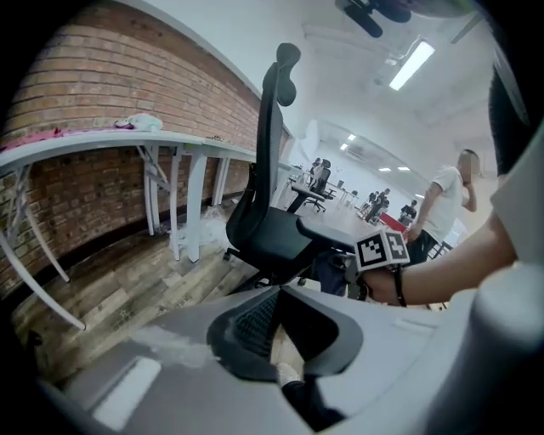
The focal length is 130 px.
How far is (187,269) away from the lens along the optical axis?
2.279 ft

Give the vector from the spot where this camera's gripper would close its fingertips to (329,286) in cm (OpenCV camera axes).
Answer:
(12.4, 10.4, 18.3)

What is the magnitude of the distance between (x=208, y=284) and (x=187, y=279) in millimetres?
133

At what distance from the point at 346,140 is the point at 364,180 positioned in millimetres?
1762

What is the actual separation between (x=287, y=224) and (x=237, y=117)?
132.9cm

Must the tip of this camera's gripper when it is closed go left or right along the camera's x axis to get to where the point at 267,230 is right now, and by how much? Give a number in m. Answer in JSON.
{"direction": "left", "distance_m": 0.052}

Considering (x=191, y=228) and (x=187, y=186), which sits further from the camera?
(x=187, y=186)

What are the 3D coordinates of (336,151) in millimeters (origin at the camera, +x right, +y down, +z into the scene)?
(2446, -3041, 4623)

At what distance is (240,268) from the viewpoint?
2.913 feet

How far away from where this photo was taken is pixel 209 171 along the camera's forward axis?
1195 millimetres

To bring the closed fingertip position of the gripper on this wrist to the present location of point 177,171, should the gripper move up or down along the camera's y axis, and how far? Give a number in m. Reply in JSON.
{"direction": "up", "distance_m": 0.293}

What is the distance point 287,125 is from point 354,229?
2821 millimetres

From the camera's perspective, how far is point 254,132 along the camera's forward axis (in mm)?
1537

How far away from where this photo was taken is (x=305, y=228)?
0.313 metres

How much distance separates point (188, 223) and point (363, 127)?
12.040 feet

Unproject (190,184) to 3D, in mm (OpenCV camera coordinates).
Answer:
(-402, -186, 516)

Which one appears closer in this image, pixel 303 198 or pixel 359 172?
pixel 303 198

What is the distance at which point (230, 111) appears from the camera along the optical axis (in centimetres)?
99.4

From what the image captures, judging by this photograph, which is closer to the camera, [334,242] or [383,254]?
[383,254]

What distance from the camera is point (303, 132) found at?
2.590 meters

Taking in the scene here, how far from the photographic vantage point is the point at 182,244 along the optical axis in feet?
2.658

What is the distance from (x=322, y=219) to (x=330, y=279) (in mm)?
2498

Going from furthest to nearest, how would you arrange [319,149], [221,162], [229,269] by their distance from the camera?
1. [319,149]
2. [221,162]
3. [229,269]

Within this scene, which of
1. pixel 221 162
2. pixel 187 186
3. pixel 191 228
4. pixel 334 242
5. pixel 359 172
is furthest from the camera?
pixel 359 172

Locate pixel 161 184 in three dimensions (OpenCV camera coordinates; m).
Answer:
(-0.580, -0.202, 0.502)

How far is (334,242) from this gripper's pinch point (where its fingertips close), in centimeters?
23.8

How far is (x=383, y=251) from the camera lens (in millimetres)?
176
